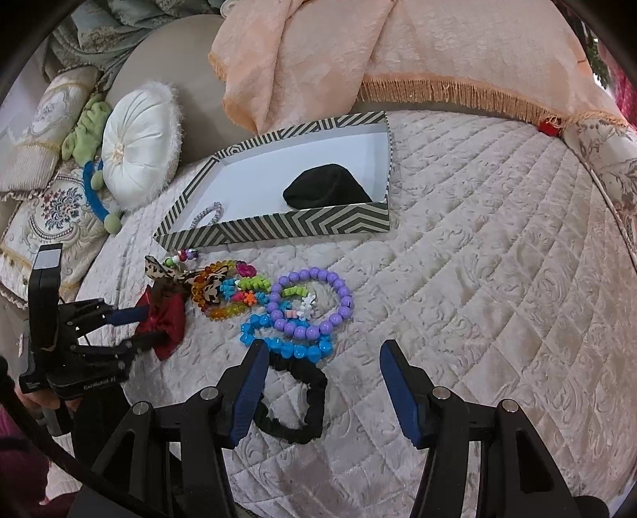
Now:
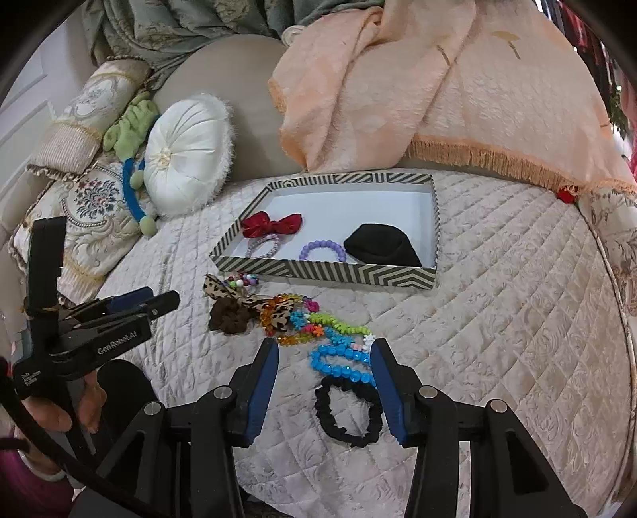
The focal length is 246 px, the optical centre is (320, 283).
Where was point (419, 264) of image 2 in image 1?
[366, 200]
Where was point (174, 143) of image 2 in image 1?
[124, 136]
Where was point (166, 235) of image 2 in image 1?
[128, 229]
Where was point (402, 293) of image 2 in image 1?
[352, 241]
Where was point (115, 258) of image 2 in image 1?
[86, 262]
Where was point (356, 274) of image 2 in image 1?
[291, 224]
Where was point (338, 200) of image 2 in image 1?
[285, 155]
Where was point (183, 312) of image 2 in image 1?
[134, 301]
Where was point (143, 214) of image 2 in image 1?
[107, 213]
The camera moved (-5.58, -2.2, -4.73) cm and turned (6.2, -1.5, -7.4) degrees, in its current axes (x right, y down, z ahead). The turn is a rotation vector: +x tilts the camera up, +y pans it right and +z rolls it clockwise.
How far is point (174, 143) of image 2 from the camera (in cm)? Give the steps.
In image 1: (124, 136)
Lens distortion: too large to triangulate
Depth by eye ≈ 52.0 cm
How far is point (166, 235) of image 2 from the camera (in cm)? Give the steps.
In image 1: (128, 229)
Lens distortion: too large to triangulate
Depth by eye ≈ 56.5 cm
